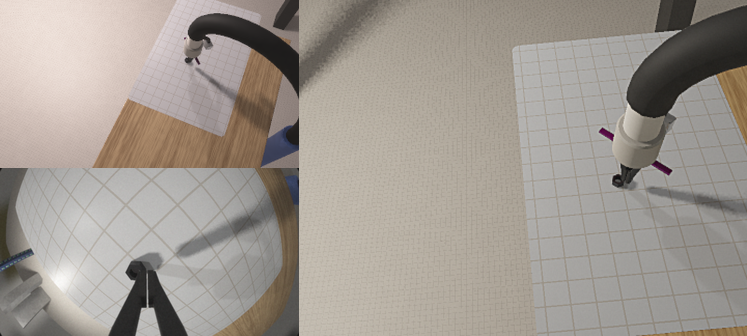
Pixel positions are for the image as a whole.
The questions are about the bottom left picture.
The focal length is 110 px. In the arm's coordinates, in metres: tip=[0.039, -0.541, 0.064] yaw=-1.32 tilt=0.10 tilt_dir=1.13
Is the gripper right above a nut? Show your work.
Nut: at (134, 265)
Where the gripper would land: (148, 267)
Offset right in the picture ≈ -0.015 m
Offset up in the picture ≈ 0.007 m
Picture right, in the arm's axes = (cos(yaw), sin(yaw)) = (cos(-1.32), sin(-1.32)) = (0.248, -0.969)
Picture up, in the arm's axes = (-sin(yaw), cos(yaw)) = (0.969, 0.248)
Move = offset right × picture right + offset up × picture up = -0.015 × (0.248, -0.969) + 0.007 × (0.969, 0.248) = (0.003, 0.016) m
Goal = tip + move = (0.039, -0.541) + (0.003, 0.016) = (0.042, -0.525) m
Length of the move = √(0.003² + 0.016²) = 0.016 m
Lined up (within 0.02 m)? 0.016 < 0.02, so yes
